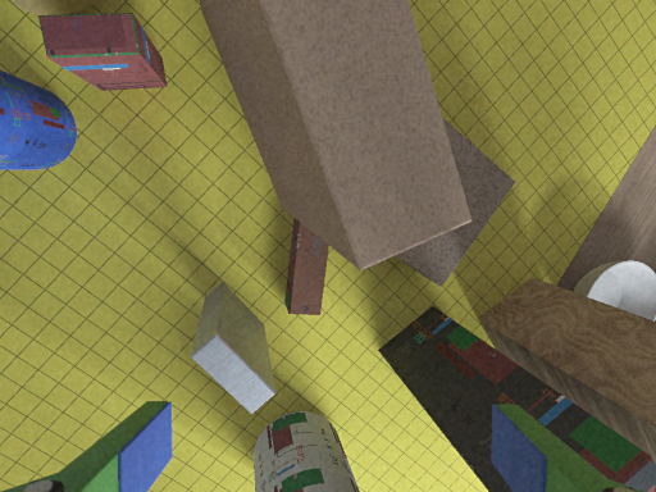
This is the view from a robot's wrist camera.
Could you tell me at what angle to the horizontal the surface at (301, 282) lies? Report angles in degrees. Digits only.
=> 0
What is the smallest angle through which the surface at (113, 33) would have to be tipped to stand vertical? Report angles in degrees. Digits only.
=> 90
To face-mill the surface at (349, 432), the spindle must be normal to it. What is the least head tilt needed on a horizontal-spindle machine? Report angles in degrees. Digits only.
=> 90
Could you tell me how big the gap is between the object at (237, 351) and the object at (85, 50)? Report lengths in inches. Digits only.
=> 5.6
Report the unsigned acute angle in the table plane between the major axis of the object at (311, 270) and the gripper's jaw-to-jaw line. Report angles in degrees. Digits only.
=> 83
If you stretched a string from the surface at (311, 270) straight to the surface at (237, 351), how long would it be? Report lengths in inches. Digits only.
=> 3.7
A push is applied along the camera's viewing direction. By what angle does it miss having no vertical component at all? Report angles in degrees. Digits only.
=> 74
